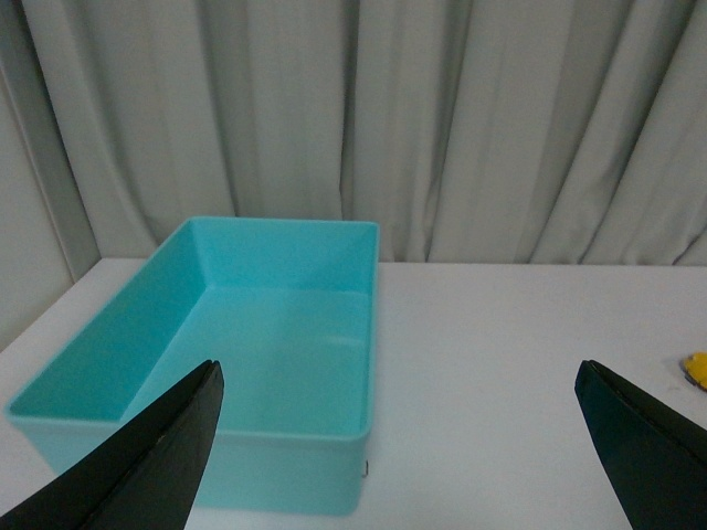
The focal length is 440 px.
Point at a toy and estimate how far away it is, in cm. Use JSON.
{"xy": [695, 369], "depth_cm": 45.0}
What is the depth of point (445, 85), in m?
0.539
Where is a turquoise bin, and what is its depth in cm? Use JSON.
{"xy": [289, 364], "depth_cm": 46.5}
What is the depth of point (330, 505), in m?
0.323
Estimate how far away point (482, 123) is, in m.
0.539
